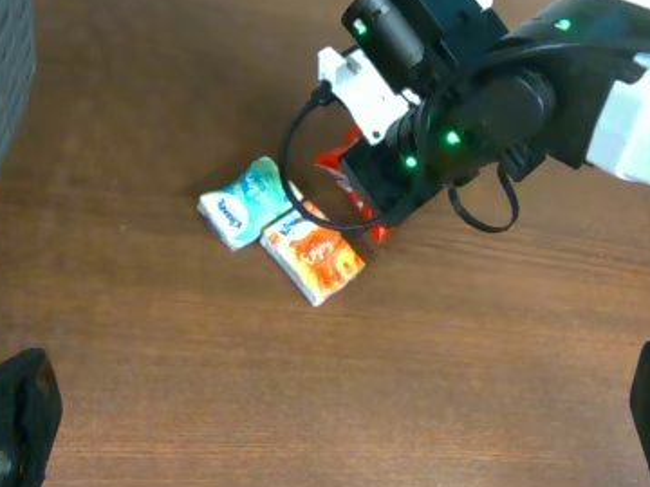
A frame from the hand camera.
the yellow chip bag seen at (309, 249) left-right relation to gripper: Left.
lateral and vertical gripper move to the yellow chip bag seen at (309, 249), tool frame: Left by 1.3 inches and down by 7.8 inches.
